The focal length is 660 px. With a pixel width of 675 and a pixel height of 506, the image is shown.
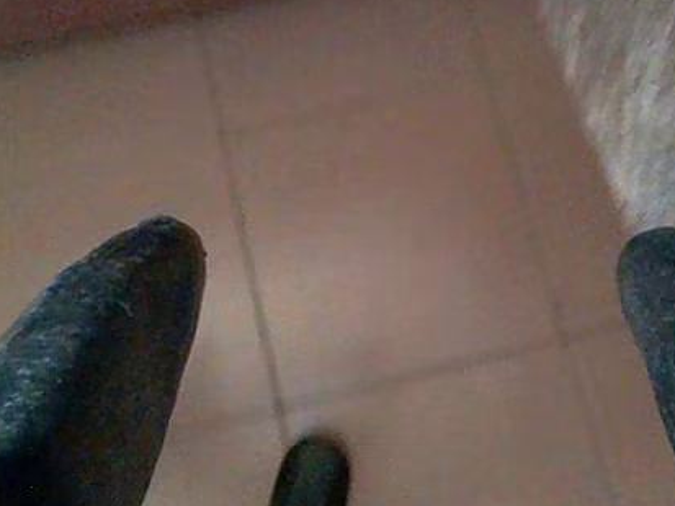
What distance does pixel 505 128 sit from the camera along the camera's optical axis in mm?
706

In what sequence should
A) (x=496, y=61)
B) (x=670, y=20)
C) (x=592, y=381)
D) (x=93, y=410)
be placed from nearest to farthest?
(x=93, y=410) < (x=670, y=20) < (x=592, y=381) < (x=496, y=61)

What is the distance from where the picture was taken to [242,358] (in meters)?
0.68

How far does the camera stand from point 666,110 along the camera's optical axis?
0.60 m

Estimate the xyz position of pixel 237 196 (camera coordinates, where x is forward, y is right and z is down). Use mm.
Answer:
(705, -106, -62)

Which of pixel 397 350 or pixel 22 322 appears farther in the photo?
pixel 397 350

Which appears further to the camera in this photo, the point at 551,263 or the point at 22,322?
the point at 551,263

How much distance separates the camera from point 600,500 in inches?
25.04

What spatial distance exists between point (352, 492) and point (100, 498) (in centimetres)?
62.0

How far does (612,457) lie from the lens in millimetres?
643

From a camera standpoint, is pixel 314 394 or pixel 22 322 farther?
pixel 314 394

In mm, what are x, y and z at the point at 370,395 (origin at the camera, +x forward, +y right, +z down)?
(668, 34, 143)

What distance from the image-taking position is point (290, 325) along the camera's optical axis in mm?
679

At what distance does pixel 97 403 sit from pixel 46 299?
1.3 centimetres

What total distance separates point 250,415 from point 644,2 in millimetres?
553

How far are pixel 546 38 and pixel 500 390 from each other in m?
0.40

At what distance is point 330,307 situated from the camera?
0.68 meters

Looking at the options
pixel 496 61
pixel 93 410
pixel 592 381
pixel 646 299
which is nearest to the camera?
pixel 93 410

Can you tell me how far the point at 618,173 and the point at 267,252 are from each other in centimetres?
37.9

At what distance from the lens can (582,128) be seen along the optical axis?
0.70 meters

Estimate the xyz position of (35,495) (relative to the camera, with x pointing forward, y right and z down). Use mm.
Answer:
(61, -27, 22)

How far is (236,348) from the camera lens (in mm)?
679

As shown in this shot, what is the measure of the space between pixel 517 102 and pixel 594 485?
40.4 cm
